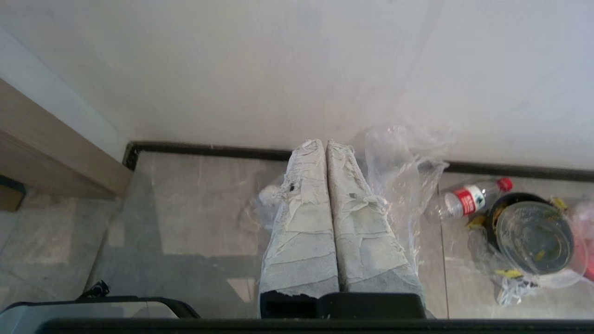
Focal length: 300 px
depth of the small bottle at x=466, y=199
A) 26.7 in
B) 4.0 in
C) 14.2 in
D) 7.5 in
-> A
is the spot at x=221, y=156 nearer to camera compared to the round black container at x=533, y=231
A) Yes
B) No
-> B
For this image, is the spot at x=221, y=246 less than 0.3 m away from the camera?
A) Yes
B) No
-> B
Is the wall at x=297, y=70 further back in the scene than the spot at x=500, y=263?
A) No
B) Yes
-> A
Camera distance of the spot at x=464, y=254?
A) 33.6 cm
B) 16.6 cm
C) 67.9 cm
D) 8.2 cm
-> C
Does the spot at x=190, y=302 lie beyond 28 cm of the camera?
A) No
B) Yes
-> B
